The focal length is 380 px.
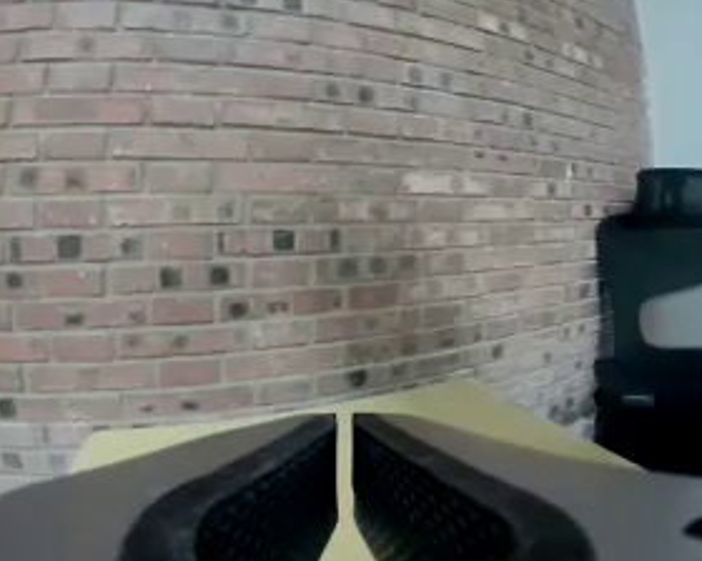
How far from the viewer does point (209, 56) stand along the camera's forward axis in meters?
0.577

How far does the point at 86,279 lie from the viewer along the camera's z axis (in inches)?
22.61

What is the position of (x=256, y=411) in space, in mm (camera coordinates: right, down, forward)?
(-184, 265, 731)

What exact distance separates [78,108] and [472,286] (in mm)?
889

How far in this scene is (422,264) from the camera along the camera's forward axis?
0.813 meters

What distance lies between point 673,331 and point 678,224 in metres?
0.316

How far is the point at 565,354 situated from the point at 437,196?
2.160ft

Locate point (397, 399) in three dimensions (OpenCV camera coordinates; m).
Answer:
(0.073, 0.188, 0.590)

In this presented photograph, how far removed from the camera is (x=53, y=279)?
1.813ft

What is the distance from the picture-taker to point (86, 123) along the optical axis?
0.524 metres

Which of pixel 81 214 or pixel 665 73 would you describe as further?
pixel 665 73

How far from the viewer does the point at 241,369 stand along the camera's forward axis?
70.7 cm

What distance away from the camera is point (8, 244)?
51.0 cm

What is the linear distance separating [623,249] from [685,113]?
60.4 centimetres

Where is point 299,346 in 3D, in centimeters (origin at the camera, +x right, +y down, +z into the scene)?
(-10.0, 13.2, 74.1)

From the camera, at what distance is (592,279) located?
1.055m

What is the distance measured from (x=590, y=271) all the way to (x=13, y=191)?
55.73 inches

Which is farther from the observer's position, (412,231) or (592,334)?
(592,334)

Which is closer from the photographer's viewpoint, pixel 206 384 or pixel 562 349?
pixel 206 384

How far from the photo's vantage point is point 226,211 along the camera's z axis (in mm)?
645

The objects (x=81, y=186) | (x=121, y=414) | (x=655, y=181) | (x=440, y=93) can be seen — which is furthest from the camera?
(x=655, y=181)

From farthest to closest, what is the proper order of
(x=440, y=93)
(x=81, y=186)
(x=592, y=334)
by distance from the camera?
1. (x=592, y=334)
2. (x=440, y=93)
3. (x=81, y=186)

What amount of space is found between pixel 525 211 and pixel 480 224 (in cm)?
15.7
